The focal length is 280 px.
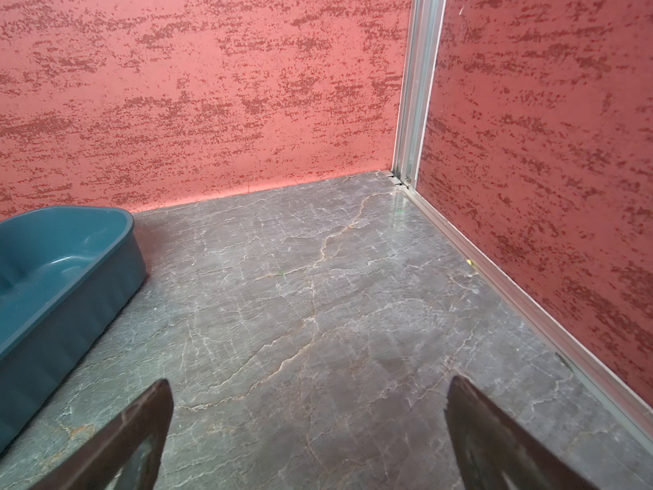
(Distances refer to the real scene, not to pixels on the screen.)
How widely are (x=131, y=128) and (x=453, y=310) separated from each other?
448 mm

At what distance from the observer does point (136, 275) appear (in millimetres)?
270

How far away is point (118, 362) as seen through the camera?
0.22 meters

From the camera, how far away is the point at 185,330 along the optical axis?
0.25 m

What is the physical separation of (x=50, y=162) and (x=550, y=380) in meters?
0.60

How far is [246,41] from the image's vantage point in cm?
34.8

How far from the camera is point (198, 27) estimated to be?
0.32 m

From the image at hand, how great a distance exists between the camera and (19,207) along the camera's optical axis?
0.38 meters

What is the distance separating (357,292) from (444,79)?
31.6 cm

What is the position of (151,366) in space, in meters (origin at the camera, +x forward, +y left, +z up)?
(0.220, 0.144, -0.093)

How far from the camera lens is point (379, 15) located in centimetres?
38.1

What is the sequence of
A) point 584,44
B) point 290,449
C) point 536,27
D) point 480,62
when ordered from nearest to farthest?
point 290,449 < point 584,44 < point 536,27 < point 480,62

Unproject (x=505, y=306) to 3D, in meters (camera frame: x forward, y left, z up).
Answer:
(0.263, -0.158, -0.050)

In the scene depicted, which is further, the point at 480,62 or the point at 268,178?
the point at 268,178

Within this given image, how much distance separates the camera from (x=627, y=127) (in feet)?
0.74

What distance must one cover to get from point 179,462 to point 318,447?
0.09m

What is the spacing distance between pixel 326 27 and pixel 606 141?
0.32 m

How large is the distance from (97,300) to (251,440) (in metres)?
0.17

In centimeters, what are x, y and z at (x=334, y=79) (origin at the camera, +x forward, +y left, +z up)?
(40.7, -1.1, 22.9)

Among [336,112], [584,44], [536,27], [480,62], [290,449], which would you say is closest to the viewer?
[290,449]

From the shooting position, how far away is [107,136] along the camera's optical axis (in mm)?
360

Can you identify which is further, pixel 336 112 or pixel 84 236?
pixel 336 112

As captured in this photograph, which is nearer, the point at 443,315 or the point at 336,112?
the point at 443,315
